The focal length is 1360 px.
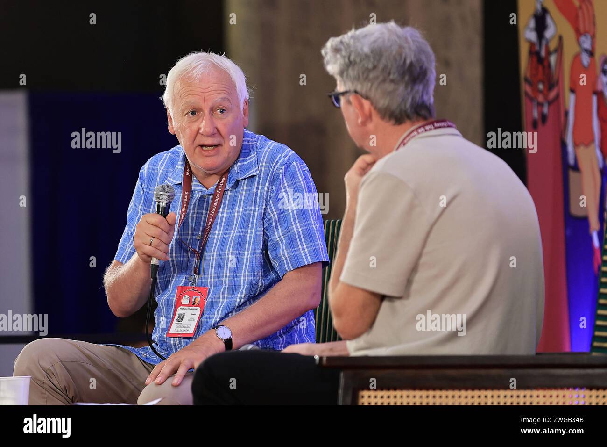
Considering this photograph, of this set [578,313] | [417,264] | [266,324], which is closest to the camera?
[417,264]

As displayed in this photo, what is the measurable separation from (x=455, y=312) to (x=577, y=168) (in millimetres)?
5304

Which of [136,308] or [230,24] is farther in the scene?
[230,24]

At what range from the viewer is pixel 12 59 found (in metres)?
8.12

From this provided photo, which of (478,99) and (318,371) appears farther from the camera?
(478,99)

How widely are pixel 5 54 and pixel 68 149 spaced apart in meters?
0.67

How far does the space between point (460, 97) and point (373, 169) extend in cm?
563

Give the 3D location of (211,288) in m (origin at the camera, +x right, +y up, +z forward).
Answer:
(-0.30, -0.21, 4.37)

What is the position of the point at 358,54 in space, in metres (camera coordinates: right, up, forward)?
(0.13, 0.40, 3.22)

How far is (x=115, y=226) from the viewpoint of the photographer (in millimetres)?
8219

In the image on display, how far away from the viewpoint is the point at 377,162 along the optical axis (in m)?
2.99

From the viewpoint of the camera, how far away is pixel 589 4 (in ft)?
26.2

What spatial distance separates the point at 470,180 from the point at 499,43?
5.68 m

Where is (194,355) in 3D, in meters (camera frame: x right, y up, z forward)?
(-0.32, -0.38, 3.95)

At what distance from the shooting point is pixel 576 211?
8.04 meters

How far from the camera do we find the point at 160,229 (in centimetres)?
411

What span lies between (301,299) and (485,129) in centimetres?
445

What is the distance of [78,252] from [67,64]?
1.13m

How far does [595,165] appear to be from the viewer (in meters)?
8.00

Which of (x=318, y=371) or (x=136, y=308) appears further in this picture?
(x=136, y=308)

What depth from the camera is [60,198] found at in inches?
322

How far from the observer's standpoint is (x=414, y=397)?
280cm

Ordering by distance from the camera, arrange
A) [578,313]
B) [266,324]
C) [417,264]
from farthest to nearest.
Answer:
1. [578,313]
2. [266,324]
3. [417,264]
